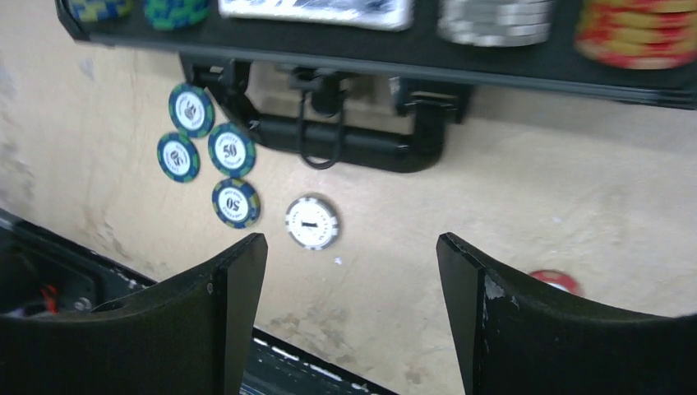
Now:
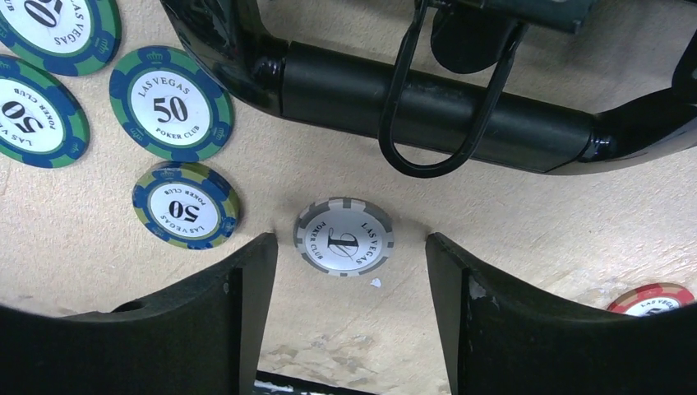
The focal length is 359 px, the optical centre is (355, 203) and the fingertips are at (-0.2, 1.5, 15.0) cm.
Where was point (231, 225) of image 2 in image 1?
[254, 213]
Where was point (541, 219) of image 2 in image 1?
[427, 211]
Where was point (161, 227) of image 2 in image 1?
[223, 214]
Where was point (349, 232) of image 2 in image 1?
[312, 217]
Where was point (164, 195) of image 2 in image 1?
[225, 194]
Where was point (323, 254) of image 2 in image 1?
[300, 233]
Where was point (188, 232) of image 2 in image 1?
[234, 217]
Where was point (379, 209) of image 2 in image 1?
[326, 203]
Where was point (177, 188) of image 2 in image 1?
[230, 190]
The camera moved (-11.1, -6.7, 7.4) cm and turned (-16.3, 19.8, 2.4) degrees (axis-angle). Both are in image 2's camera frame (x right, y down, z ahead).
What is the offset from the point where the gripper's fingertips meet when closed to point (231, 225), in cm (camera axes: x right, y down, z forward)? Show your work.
Match in image 1: (254, 213)
Lens distortion: small
Without the rotation = (254, 213) rotated by (16.3, -19.8, -2.4) degrees = (89, 108)
Shift in x = 89 - 231 = -142 px
Pixels from centre = 89 - 355 = -266 px
Depth = (focal length * move right - pixels from centre * move ahead) / shift = (359 * (-11.1) - (-266) * 7.4) / (-142) = (-3984.9 - (-1968.4)) / (-142) = -2016.5 / (-142) = 14.2 cm
Right of the camera = (x - centre x) * depth / focal length = (231 - 355) * 14.2 / 359 = -4.9 cm
Down from the camera = (y - centre y) * depth / focal length = (225 - 203) * 14.2 / 359 = 0.9 cm
From the fingertips = (right, down, depth) - fingertips = (-4.9, 0.9, 14.2) - (-0.2, 1.5, 15.0) = (-4.7, -0.6, -0.8) cm
If I closed now, would that point be between the fingertips? maybe
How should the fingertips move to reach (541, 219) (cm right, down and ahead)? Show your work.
Match in image 1: (427, 211)
Lens distortion: small
Without the rotation = (427, 211) rotated by (16.3, -19.8, -2.4) degrees = (299, 106)
Shift in x = 299 - 541 = -242 px
Pixels from centre = 299 - 355 = -56 px
Depth = (focal length * move right - pixels from centre * move ahead) / shift = (359 * (-11.1) - (-56) * 7.4) / (-242) = (-3984.9 - (-414.4)) / (-242) = -3570.5 / (-242) = 14.8 cm
Right of the camera = (x - centre x) * depth / focal length = (541 - 355) * 14.8 / 359 = 7.7 cm
Down from the camera = (y - centre y) * depth / focal length = (219 - 203) * 14.8 / 359 = 0.7 cm
From the fingertips = (right, down, depth) - fingertips = (7.7, 0.7, 14.8) - (-0.2, 1.5, 15.0) = (7.9, -0.8, -0.2) cm
If I closed now, would that point be between the fingertips? no
